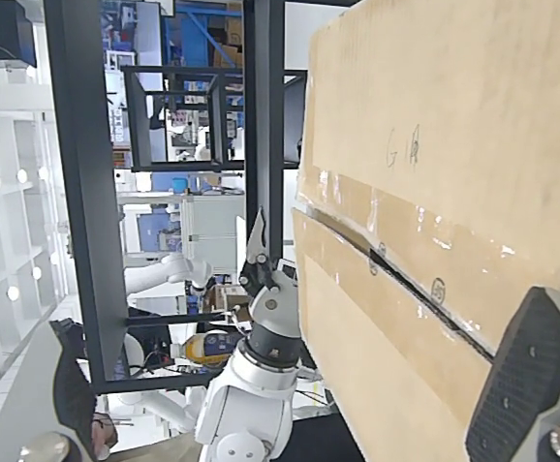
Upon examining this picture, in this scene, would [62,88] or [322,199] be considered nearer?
[322,199]

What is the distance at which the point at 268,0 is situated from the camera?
764 millimetres

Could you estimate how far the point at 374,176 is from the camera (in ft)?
0.725

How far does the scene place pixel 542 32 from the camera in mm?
114

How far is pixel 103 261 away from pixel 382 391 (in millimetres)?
760

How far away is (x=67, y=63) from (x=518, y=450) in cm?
82.0

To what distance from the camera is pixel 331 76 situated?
29.2 cm

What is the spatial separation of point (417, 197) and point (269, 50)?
0.668 meters

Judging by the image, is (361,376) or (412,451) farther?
(361,376)

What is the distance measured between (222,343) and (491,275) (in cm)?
75.7

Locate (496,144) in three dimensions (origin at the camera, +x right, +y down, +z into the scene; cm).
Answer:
(6.0, -2.3, 12.9)

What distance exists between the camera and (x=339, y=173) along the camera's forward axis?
27.2 centimetres

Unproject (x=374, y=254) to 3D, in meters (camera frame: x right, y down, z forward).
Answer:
(0.044, 0.013, 0.218)

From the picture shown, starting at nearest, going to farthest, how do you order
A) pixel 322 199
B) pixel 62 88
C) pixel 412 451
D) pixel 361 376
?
1. pixel 412 451
2. pixel 361 376
3. pixel 322 199
4. pixel 62 88

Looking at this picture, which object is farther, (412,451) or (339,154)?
(339,154)

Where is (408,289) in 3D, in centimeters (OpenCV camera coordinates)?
(5.0, 2.4, 18.0)

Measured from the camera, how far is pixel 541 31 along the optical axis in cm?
11.5

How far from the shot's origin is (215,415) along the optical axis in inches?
19.41

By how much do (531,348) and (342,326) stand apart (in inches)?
7.52

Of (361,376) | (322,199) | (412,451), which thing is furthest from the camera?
(322,199)

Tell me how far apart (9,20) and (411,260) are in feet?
12.576

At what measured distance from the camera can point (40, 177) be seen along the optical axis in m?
5.215

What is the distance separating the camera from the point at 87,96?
33.73 inches
